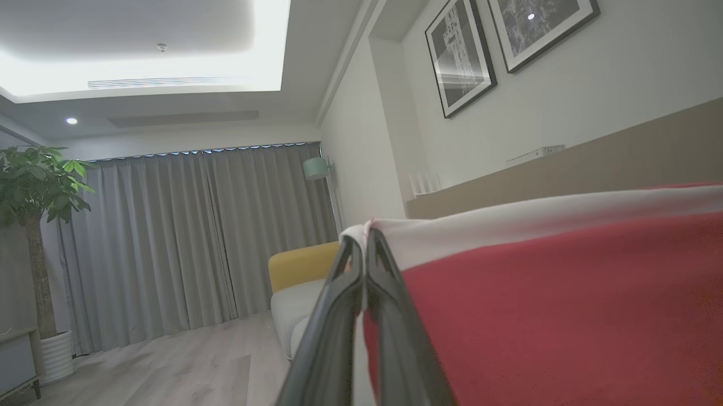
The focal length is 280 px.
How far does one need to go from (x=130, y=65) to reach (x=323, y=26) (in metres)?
1.720

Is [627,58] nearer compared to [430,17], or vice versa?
[627,58]

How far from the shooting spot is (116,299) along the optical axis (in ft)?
9.379

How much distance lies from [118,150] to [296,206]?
6.848 ft

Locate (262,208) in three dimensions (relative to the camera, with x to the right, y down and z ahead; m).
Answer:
(-1.264, -0.095, 3.494)

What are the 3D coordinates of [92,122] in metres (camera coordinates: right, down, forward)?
(-2.878, -1.006, 2.807)

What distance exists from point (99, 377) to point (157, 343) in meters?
0.681

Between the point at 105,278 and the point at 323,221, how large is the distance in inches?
97.33

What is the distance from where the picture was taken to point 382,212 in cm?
233.5

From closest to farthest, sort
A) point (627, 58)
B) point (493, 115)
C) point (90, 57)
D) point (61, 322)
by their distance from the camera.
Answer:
point (627, 58) → point (493, 115) → point (90, 57) → point (61, 322)

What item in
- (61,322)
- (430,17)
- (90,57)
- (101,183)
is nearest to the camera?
(430,17)

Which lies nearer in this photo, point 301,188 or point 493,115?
point 493,115

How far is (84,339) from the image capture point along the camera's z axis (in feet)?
8.843

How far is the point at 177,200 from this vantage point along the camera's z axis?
318.8cm

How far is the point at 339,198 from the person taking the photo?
3.449 meters

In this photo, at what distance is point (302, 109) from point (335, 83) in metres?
0.806

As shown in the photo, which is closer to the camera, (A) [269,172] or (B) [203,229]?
(B) [203,229]

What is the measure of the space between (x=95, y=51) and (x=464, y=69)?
2.796 metres

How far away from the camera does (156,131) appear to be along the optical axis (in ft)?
10.485

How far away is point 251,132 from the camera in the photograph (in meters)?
3.568

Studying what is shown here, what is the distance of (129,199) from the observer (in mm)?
3018

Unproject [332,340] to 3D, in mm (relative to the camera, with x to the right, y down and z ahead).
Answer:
(-7, 29, 64)

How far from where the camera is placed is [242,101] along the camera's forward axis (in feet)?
10.019
